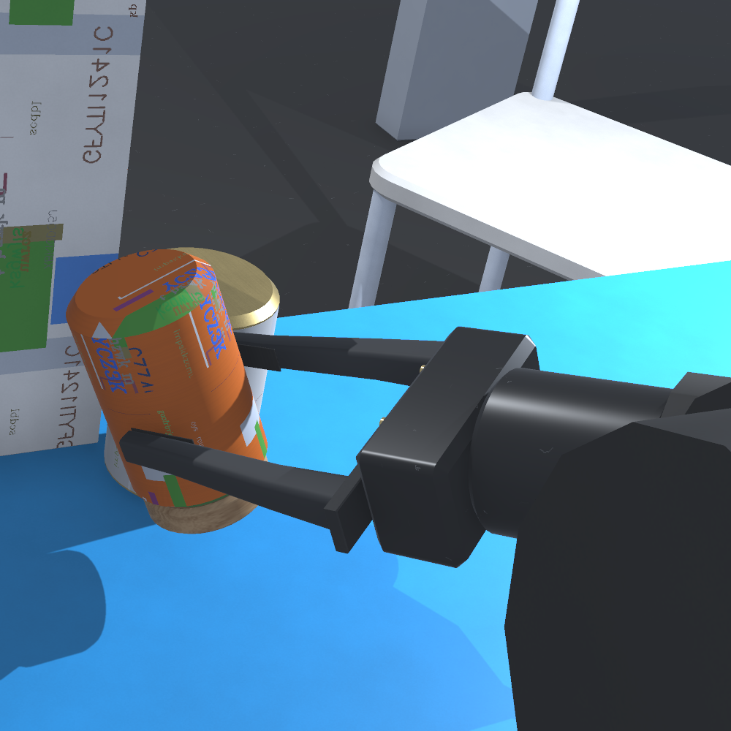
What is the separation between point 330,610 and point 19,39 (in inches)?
11.29

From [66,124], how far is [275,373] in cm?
23.8

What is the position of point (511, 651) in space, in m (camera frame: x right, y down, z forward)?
(0.030, 0.059, 0.281)

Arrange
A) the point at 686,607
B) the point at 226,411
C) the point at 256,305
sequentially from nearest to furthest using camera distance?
the point at 686,607, the point at 226,411, the point at 256,305

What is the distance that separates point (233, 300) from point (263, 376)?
0.045 metres

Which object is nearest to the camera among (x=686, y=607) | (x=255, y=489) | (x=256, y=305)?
(x=686, y=607)

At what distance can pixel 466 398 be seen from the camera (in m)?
0.508

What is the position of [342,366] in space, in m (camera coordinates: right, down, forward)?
(-0.010, 0.000, 0.587)

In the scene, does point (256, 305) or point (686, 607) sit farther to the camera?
point (256, 305)

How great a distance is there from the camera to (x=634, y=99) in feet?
10.838

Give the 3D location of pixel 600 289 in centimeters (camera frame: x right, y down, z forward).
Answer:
(16.7, -5.4, 97.6)

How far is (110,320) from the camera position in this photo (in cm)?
54.5

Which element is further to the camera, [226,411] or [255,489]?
[226,411]

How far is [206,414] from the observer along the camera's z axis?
57.0 centimetres

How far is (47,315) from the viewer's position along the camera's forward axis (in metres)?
0.651

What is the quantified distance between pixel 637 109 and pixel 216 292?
2.829 m

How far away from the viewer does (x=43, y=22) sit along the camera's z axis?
1.876ft

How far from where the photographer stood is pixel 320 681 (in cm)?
59.5

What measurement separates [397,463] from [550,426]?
0.182 feet

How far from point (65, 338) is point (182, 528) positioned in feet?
0.401

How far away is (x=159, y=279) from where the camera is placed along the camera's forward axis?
562 mm

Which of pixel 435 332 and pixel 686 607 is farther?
pixel 435 332

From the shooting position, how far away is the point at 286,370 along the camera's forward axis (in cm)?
80.4
